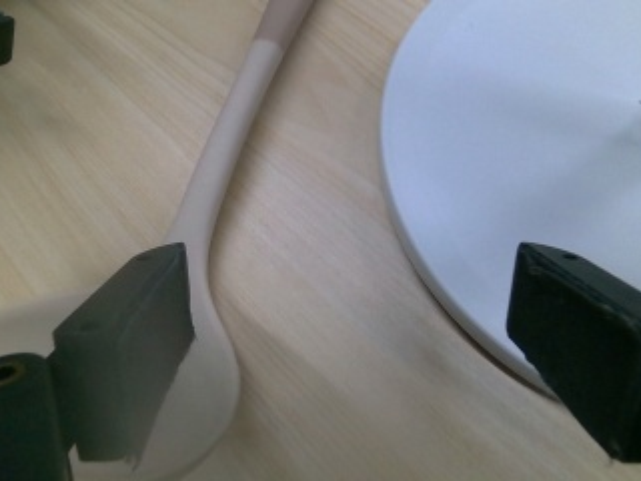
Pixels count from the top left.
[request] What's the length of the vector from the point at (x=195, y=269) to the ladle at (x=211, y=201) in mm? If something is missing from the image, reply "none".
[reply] 27
